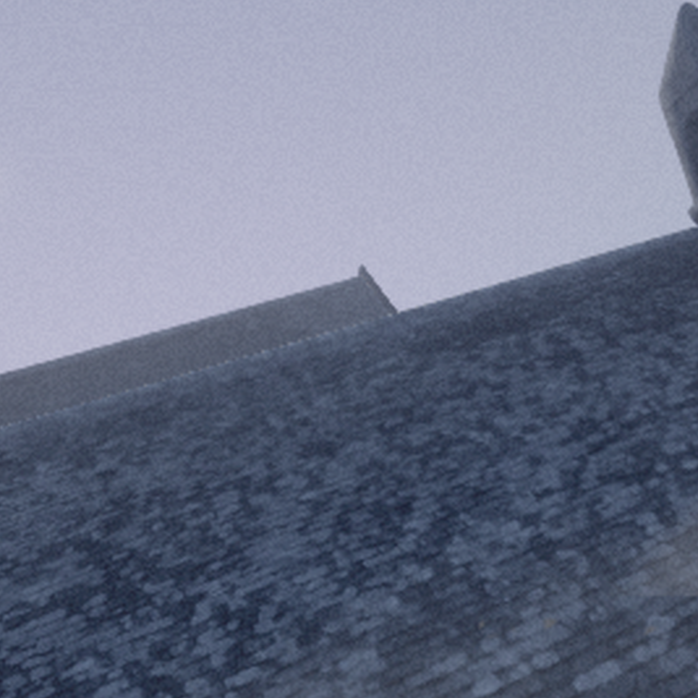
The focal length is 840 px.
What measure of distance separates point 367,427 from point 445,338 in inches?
102

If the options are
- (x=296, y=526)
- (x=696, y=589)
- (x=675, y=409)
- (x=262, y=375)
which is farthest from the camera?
(x=262, y=375)

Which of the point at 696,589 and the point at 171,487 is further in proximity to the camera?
the point at 171,487

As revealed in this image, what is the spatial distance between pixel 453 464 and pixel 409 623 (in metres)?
2.75

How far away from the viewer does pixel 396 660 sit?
834cm

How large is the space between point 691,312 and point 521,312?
2813 mm

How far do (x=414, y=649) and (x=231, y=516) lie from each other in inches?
130

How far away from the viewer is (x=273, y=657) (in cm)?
863

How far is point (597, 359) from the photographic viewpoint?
1263cm

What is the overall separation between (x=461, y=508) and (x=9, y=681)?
5.24 meters

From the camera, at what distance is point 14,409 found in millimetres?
24664

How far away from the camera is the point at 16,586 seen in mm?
10292

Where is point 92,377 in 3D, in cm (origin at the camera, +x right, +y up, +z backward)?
(-684, -110, -2544)

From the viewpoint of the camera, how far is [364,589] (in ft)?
30.4

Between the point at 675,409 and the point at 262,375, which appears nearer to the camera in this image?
the point at 675,409

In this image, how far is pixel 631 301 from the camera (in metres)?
14.0

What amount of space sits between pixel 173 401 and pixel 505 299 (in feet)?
18.6

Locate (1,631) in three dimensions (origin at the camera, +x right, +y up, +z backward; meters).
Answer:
(-3.77, -3.18, -9.68)

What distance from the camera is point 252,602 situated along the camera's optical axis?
368 inches

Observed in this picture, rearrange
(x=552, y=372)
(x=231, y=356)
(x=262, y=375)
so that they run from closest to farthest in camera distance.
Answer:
(x=552, y=372), (x=262, y=375), (x=231, y=356)

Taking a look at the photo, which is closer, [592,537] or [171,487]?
[592,537]

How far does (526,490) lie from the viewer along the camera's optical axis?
10.3 meters

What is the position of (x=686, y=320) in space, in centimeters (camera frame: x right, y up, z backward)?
(547, 49, -1327)
